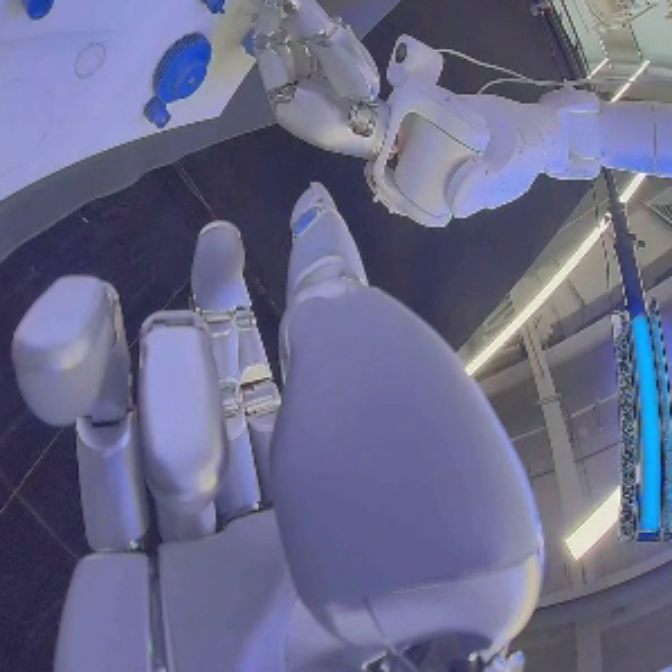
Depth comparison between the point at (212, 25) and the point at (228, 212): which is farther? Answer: The point at (228, 212)
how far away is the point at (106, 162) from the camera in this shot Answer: Roughly 230 mm
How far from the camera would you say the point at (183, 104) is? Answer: Roughly 275 mm
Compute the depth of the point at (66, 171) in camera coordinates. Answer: Roughly 180 mm
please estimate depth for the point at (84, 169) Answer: Roughly 203 mm
